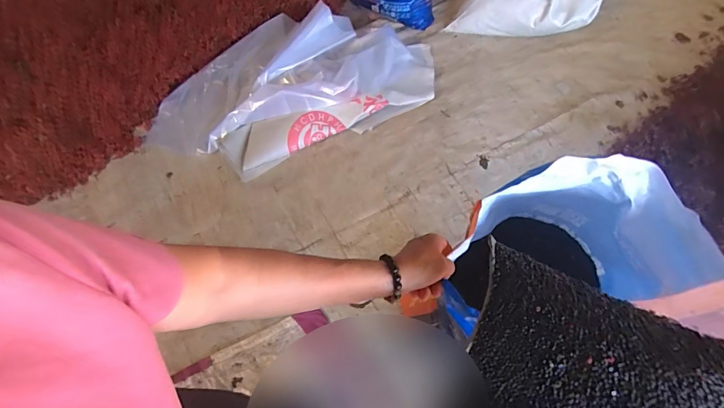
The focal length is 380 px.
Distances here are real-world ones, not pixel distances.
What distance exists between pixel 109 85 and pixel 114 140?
0.26 metres

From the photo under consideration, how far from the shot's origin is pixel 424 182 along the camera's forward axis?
1434 mm

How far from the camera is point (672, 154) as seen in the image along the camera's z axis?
4.620 feet

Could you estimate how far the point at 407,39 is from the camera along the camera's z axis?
1693 millimetres

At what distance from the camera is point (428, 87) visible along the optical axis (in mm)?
1565

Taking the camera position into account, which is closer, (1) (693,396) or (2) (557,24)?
(1) (693,396)

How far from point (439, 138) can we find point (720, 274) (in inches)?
42.71

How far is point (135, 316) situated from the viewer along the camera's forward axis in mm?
256

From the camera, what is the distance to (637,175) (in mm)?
585

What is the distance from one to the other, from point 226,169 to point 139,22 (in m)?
0.74

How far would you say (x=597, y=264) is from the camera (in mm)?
790

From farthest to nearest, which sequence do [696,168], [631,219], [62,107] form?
1. [62,107]
2. [696,168]
3. [631,219]

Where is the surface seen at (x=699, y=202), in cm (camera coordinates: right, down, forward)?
(108.4, -0.5, 127.9)

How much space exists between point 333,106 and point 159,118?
2.433 ft

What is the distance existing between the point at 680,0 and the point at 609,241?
1585mm

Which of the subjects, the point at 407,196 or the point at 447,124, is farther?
the point at 447,124

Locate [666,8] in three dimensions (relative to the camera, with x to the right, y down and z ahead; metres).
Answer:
(1.300, -0.837, 1.700)

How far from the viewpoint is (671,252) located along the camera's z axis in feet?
1.94

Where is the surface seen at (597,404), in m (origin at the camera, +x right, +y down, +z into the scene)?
(0.209, 0.179, 0.350)

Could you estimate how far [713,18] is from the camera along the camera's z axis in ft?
5.33

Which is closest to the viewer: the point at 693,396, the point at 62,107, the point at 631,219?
the point at 693,396

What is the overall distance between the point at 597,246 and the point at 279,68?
1279mm

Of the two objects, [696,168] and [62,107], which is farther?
[62,107]
